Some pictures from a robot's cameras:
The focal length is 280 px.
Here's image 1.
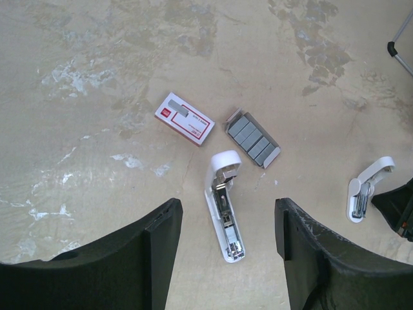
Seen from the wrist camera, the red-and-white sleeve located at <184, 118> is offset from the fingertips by seven centimetres left.
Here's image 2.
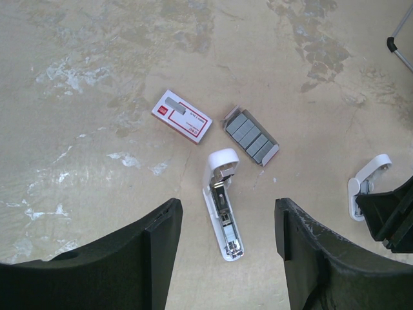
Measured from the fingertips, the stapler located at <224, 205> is nineteen centimetres away.
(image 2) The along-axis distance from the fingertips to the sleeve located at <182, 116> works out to nineteen centimetres.
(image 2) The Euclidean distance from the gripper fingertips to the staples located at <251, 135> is twenty-four centimetres.
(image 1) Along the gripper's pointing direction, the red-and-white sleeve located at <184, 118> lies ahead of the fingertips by nineteen centimetres.
